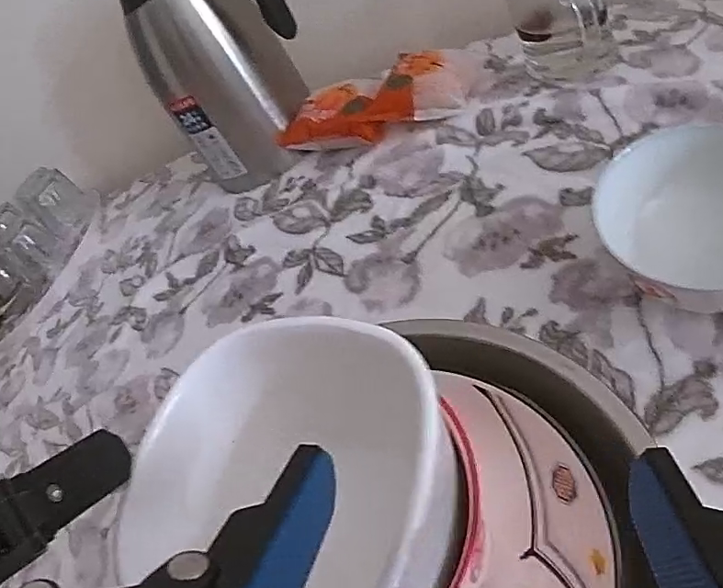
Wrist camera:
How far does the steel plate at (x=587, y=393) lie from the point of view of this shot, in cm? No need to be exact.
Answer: approximately 19 cm
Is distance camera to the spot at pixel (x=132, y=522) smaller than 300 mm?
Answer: yes
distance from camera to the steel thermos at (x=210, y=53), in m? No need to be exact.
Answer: approximately 0.45 m
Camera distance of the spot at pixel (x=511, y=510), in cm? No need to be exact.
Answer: approximately 20 cm
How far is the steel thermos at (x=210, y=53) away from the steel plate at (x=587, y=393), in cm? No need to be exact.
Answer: approximately 42 cm
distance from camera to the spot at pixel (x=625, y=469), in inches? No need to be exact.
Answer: approximately 6 in
